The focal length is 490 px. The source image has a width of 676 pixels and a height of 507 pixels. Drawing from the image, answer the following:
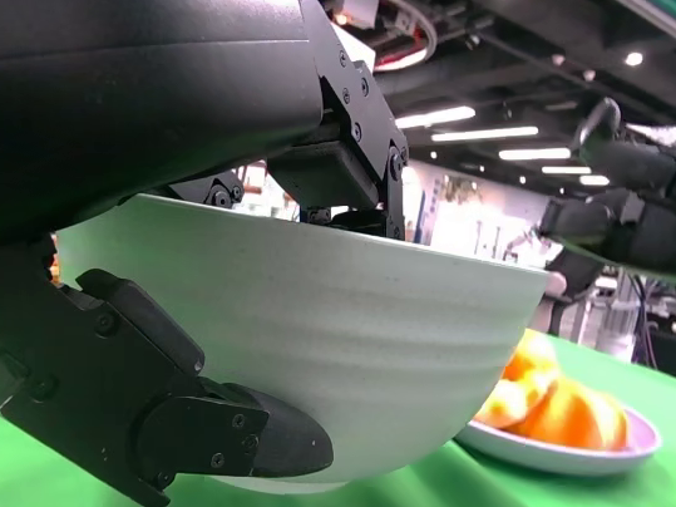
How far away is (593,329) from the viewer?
2704mm

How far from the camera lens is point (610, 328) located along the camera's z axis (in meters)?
2.483

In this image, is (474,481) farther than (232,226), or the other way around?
(474,481)

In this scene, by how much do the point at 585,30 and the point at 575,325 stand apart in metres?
2.980

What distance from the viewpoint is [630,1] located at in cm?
370.7

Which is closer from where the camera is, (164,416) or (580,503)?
(164,416)

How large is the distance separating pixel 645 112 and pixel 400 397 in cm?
647.2

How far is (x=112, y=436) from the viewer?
7.2 centimetres

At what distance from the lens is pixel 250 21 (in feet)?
0.221

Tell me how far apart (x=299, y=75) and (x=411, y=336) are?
6.1cm

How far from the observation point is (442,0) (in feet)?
14.419

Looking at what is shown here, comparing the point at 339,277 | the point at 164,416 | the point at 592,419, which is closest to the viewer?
the point at 164,416

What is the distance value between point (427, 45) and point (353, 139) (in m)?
5.226

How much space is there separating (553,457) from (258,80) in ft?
1.068

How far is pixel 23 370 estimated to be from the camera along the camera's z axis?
0.064m

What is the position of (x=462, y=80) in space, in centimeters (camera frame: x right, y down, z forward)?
(133.7, -185.8, 534.5)

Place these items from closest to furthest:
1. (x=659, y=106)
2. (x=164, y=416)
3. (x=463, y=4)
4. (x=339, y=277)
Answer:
1. (x=164, y=416)
2. (x=339, y=277)
3. (x=463, y=4)
4. (x=659, y=106)

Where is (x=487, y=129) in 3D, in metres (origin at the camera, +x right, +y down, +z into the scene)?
(1.741, -1.441, 5.785)

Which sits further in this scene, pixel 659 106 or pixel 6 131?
pixel 659 106

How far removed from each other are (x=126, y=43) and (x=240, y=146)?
2.0 centimetres

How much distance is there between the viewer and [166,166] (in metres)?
0.062

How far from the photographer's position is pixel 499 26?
4572mm

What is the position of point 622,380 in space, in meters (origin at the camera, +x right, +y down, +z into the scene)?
(0.351, 0.157, 0.599)
